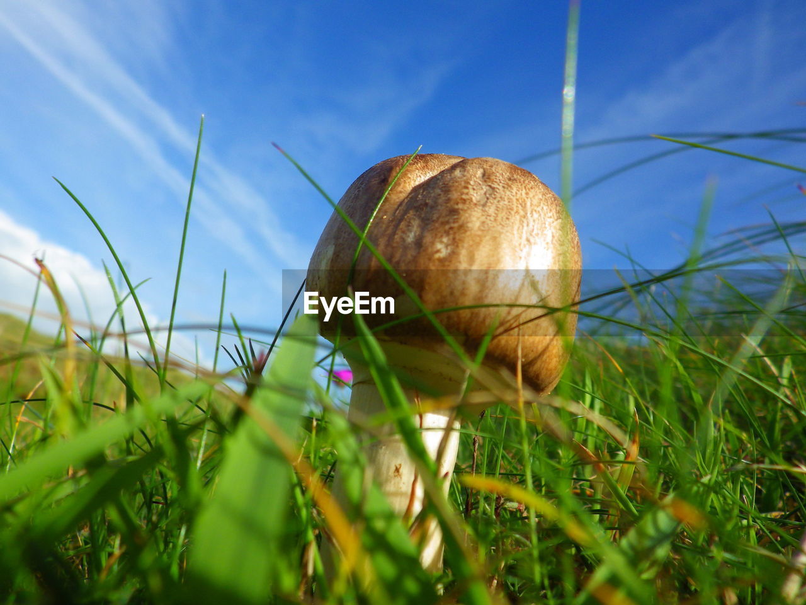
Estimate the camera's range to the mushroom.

11.5 cm

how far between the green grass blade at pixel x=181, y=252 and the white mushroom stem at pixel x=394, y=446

6.1 cm

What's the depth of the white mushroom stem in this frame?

13.2 cm

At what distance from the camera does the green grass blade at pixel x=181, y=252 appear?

12.3 cm

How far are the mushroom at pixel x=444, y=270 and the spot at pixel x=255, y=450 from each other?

5.8 cm

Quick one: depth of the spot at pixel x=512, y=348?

12.1 cm

